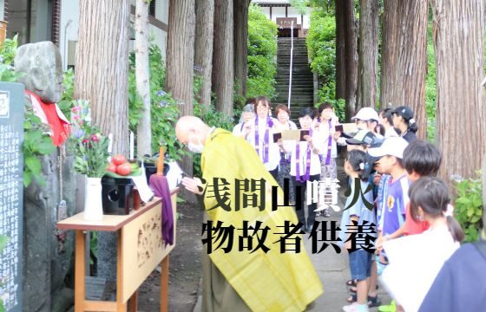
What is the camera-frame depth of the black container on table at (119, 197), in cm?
421.9
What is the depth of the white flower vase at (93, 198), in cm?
405.9
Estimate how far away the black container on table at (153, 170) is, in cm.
520.3
